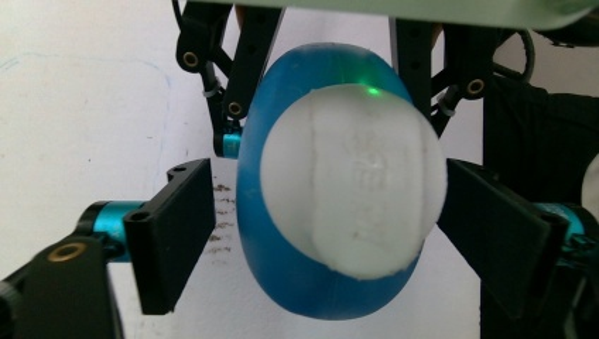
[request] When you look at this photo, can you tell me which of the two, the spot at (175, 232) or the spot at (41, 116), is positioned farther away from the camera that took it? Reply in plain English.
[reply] The spot at (41, 116) sits farther back.
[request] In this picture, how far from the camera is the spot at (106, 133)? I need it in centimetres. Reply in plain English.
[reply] It's about 28.8 cm away.
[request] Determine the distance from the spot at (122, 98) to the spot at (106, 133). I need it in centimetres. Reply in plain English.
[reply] That's roughly 3.7 cm.
